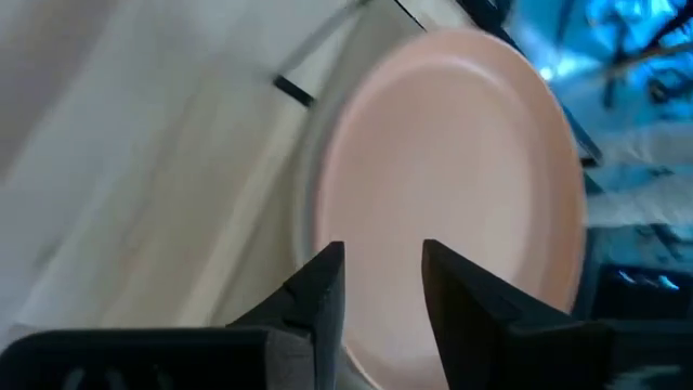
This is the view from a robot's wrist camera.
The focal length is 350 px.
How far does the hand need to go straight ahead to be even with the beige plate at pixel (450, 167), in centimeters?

10.7

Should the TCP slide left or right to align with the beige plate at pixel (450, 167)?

right

